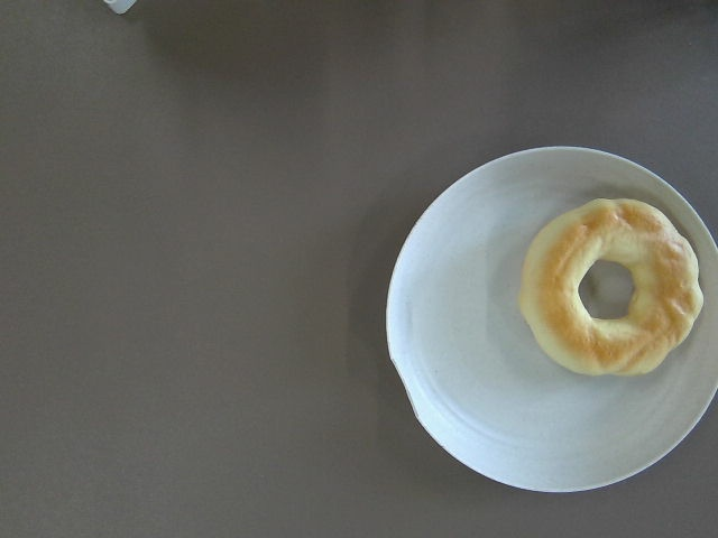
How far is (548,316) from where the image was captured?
0.961 feet

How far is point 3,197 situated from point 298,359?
207 millimetres

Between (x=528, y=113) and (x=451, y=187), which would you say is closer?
(x=451, y=187)

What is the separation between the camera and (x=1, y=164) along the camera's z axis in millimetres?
319

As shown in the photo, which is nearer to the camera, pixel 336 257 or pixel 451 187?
pixel 451 187

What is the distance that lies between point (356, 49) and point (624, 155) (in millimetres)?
179

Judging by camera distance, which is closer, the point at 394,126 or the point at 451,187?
the point at 451,187

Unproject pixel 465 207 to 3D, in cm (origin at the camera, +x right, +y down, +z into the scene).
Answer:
(6.3, -3.9, 31.3)

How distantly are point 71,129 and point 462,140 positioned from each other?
24.1 cm

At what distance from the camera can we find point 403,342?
0.312 m

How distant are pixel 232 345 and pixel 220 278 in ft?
0.138

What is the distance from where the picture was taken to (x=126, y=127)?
32.0 cm

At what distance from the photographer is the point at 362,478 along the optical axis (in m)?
0.324

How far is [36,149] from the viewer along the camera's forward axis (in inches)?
12.57

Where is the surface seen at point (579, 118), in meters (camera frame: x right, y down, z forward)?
(0.137, -0.096, 0.324)

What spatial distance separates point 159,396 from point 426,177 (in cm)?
21.3

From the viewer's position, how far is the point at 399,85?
1.057ft

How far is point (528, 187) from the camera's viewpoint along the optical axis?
31.7cm

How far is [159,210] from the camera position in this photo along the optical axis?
321 millimetres

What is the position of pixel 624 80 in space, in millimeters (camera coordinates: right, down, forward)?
(165, -120, 324)

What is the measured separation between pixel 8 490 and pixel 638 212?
41.2 cm
